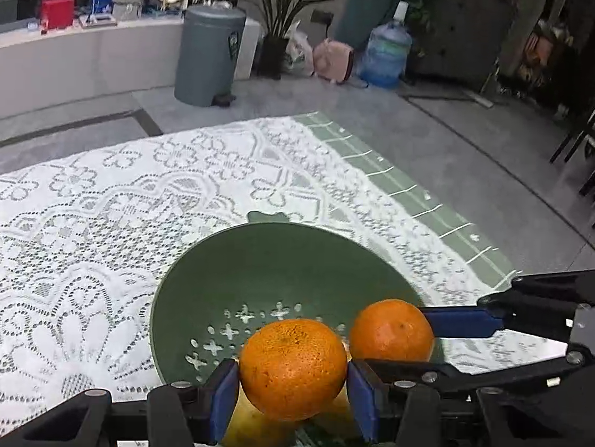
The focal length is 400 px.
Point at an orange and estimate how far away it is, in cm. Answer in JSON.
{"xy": [293, 364], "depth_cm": 14.4}
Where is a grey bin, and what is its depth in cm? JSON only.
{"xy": [210, 44], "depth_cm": 134.1}
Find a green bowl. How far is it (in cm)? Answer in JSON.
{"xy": [246, 277], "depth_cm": 32.6}
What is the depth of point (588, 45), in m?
3.26
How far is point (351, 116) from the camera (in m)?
1.82
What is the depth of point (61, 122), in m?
1.24
